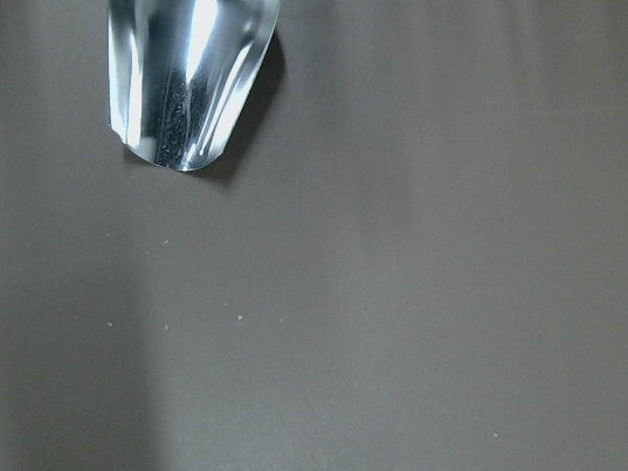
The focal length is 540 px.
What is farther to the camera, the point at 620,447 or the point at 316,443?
the point at 620,447

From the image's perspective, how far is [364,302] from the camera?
350 mm

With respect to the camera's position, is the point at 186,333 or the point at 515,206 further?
the point at 515,206

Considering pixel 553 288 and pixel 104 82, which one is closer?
pixel 104 82

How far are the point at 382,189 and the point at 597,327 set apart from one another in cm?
17.2

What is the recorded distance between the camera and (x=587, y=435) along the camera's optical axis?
36.2 cm

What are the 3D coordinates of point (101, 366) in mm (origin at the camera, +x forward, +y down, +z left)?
(330, 81, 131)

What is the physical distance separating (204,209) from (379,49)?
156 millimetres

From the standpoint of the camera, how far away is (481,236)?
0.361m

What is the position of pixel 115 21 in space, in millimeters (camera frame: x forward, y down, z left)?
(311, -123, 114)

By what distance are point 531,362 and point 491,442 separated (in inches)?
2.30

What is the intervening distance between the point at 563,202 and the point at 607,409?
0.142m

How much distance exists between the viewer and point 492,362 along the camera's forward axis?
14.07 inches

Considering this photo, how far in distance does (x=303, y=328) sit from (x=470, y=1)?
0.245m

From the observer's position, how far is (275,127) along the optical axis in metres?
0.349

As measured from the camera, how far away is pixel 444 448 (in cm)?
35.1

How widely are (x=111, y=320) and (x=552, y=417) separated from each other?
11.55 inches

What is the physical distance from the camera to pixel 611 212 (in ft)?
1.220

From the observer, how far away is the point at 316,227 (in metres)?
0.349

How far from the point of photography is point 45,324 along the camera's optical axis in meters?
0.327

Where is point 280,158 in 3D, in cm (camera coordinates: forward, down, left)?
(34.9, -5.0, 2.2)
